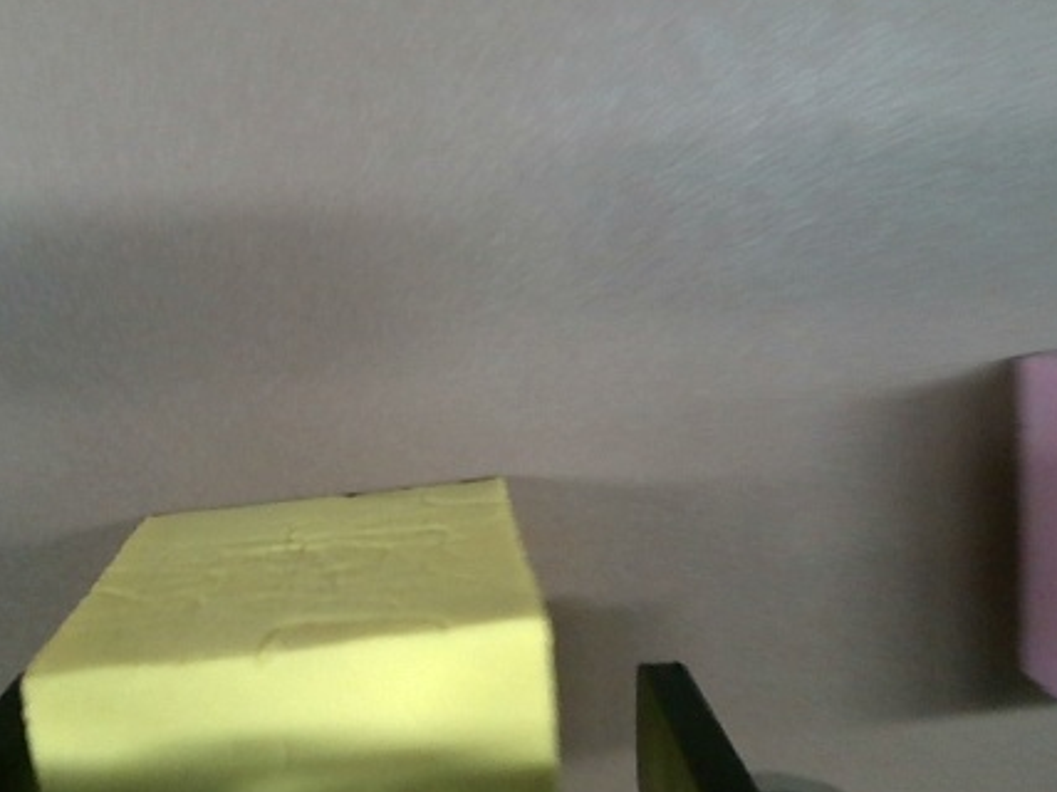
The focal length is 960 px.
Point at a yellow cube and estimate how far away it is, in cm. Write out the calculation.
Position in the image: (305, 709)
Opposite edges: (24, 725), (556, 697)
Size in the image = sqrt((556 - 24)^2 + (725 - 697)^2) = 533 px
Actual size: about 6.2 cm
Distance = focal length * actual size / size in the image = 960 * 6.2 / 533 = 11.2 cm
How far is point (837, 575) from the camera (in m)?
0.177
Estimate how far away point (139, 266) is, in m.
0.165
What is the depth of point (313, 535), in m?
0.151
